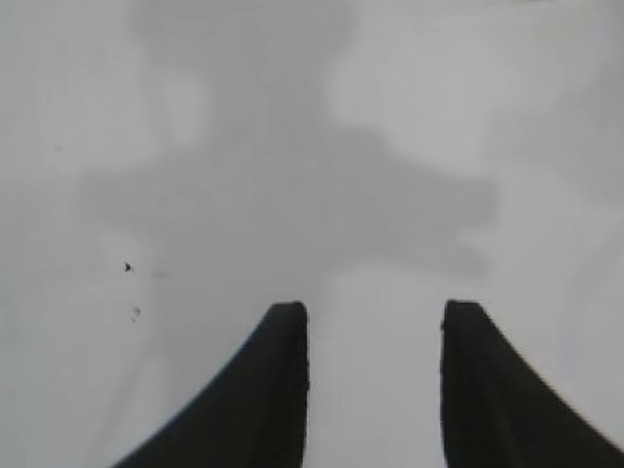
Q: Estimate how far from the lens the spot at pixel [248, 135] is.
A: about 31.2cm
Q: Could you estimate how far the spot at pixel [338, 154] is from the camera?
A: about 31.1cm
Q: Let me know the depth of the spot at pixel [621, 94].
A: about 29.6cm
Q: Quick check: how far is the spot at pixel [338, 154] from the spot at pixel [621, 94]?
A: about 11.9cm
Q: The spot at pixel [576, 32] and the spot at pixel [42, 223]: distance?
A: about 23.5cm
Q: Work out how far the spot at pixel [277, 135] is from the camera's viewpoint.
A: about 31.1cm
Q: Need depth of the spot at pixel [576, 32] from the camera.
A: about 29.2cm
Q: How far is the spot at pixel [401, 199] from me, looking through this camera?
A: about 31.3cm
